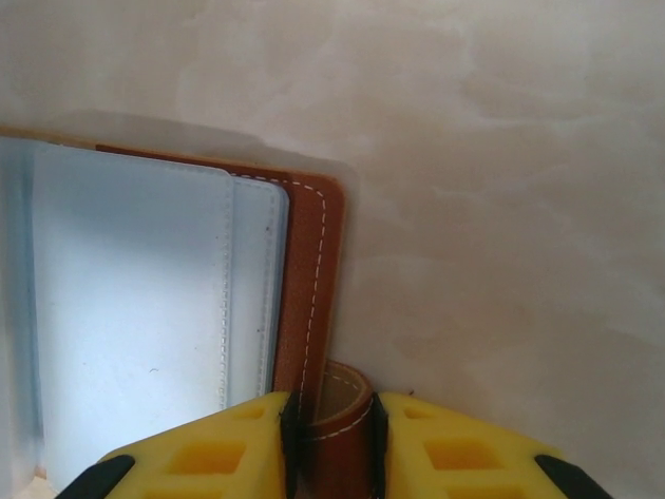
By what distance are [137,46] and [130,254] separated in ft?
0.156

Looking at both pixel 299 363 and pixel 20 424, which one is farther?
pixel 20 424

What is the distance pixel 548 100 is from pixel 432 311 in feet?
0.147

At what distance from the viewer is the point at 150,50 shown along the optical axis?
3.68 inches

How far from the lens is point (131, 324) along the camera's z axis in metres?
0.099

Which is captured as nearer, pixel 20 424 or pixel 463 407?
pixel 463 407

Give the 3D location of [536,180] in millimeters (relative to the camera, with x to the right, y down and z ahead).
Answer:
(37, -13, 76)

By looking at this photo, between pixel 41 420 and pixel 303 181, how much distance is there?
0.104 m

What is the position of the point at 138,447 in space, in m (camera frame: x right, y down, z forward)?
(-0.031, 0.032, 0.066)

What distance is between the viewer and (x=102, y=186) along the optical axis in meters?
0.094

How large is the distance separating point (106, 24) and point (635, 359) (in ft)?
0.433

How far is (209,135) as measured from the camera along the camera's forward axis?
9.3 centimetres

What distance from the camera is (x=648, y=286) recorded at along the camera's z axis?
2.88 inches

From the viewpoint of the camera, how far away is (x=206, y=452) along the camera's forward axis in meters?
0.071

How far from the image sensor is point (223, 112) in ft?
0.298

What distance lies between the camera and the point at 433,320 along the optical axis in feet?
0.281

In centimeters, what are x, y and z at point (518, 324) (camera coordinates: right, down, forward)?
(3.7, 1.5, 8.1)

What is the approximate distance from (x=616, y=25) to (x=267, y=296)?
0.258 ft

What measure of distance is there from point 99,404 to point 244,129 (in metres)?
0.080

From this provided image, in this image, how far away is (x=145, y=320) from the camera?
0.319ft
